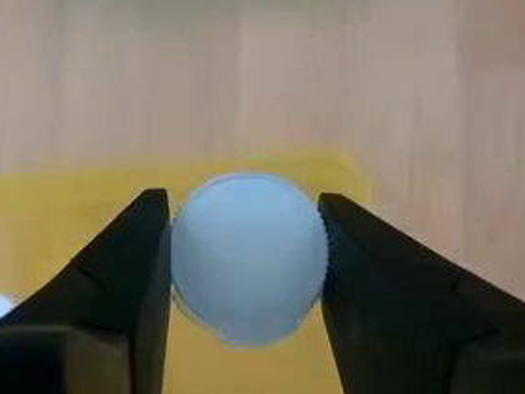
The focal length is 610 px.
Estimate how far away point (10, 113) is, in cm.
32.8
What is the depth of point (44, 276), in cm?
30.1
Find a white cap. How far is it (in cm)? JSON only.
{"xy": [250, 233], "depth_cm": 10.1}
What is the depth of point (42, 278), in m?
0.300
